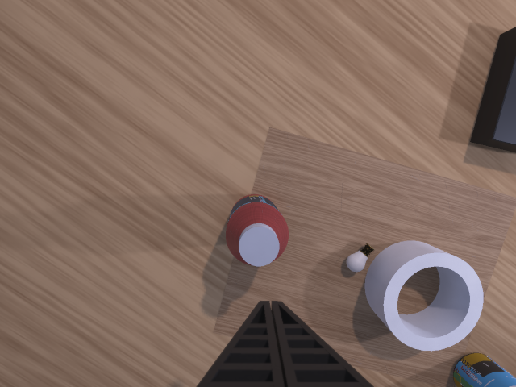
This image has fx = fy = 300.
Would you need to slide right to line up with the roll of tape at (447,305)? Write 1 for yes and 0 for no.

1

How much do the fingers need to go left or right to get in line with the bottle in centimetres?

0.2 cm to the left

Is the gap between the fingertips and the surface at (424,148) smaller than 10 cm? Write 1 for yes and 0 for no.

0

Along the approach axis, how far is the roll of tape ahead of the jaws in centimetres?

Around 19.6 cm

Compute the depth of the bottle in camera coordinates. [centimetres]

Around 22.0 cm

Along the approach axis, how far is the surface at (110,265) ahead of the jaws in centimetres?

Around 21.4 cm

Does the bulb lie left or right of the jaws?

Right

